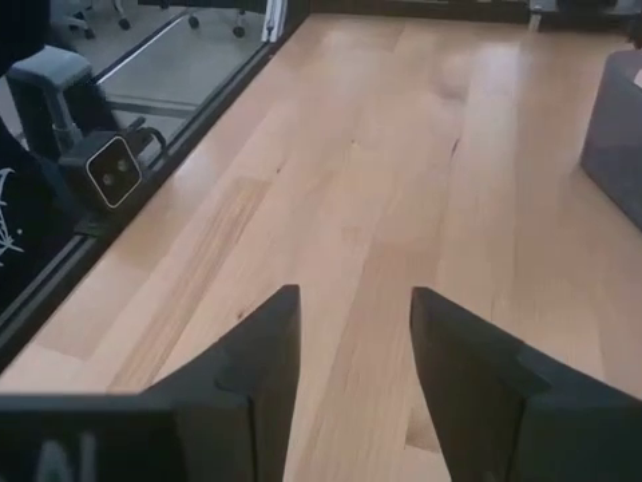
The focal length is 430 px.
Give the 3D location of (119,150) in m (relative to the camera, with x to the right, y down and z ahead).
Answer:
(-0.152, -0.068, 0.324)

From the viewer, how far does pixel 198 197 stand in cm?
35.3

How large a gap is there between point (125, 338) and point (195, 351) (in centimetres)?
4.8

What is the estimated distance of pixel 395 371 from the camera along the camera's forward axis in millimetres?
237

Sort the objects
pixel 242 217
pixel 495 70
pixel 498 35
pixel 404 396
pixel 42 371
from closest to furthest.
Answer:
pixel 404 396 < pixel 42 371 < pixel 242 217 < pixel 495 70 < pixel 498 35

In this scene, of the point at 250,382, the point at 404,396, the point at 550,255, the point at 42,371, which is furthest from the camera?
the point at 550,255

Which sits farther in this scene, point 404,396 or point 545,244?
point 545,244

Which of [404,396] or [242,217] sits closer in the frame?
[404,396]

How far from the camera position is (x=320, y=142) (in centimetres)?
39.3

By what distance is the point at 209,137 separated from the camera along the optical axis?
16.29 inches

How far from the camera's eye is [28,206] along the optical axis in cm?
33.4

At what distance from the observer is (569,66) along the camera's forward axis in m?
0.458

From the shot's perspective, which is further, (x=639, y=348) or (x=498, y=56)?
(x=498, y=56)

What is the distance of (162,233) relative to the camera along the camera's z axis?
1.072 ft

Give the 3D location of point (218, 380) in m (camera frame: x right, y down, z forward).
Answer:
(-0.014, 0.020, 0.061)

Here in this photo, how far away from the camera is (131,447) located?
34 mm

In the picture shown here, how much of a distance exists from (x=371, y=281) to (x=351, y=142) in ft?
0.519

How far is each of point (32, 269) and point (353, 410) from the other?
0.833 feet

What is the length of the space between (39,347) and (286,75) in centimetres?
36.5

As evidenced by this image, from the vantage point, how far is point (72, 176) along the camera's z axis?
0.987 ft

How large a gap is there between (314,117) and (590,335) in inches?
11.68

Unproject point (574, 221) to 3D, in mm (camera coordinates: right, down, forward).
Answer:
(179, -14, 305)

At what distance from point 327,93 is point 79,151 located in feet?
0.821
